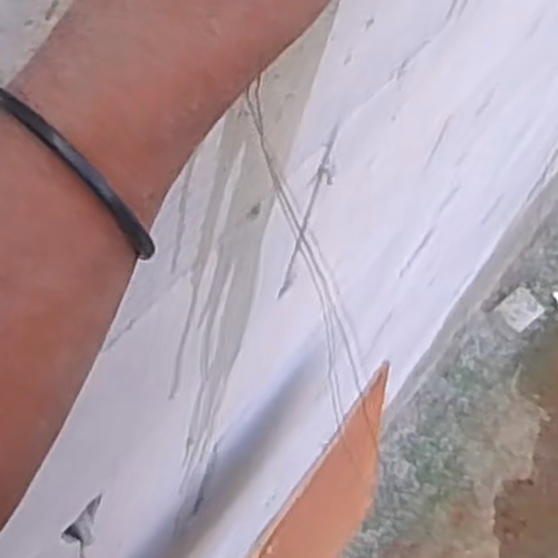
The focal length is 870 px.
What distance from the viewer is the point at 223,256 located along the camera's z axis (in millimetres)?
564

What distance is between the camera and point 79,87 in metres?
0.209

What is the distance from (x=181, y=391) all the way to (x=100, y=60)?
0.470m

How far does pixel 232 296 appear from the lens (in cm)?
63.9

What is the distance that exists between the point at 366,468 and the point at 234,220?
2.146 feet

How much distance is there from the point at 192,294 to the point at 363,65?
0.191m

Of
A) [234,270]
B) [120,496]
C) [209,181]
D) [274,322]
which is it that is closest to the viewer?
[209,181]

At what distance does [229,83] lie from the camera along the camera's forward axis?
22.1 centimetres

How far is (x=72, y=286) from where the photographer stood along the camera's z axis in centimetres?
21.4

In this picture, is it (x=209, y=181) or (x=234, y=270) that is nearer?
(x=209, y=181)

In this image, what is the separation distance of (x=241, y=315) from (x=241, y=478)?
0.493 meters

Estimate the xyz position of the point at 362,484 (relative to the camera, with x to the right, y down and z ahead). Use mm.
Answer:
(104, 261, 1119)

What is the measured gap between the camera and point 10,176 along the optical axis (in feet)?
0.675

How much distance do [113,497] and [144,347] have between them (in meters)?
0.194

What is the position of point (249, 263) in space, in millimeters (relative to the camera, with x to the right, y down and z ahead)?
(-22, -11, 628)

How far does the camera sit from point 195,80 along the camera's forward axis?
8.48 inches

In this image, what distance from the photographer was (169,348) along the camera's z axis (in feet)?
1.889

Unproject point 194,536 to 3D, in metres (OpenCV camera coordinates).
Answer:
(-0.107, 0.327, 1.082)

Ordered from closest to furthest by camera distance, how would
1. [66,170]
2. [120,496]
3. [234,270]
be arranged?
[66,170]
[234,270]
[120,496]

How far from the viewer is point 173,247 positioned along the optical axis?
48.1 centimetres

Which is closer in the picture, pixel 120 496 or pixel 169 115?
pixel 169 115

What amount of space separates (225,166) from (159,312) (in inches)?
3.98
